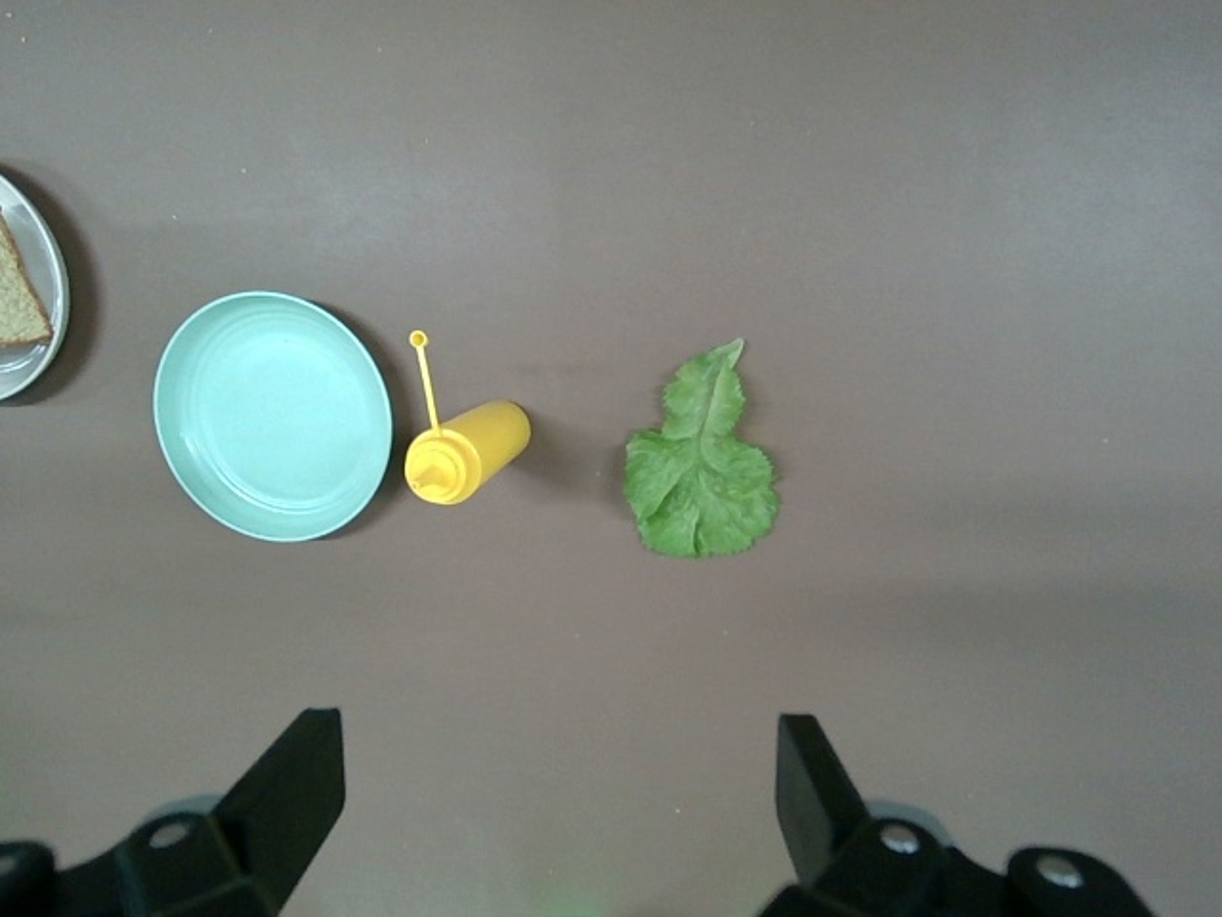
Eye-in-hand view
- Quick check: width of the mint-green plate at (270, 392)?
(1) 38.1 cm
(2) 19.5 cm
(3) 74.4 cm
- 2
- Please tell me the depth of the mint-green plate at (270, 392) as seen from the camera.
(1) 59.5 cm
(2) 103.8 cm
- 1
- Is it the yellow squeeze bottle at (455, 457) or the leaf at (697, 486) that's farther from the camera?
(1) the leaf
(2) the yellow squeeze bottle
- 1
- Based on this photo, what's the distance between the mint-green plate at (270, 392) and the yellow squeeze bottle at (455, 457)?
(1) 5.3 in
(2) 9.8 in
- 2
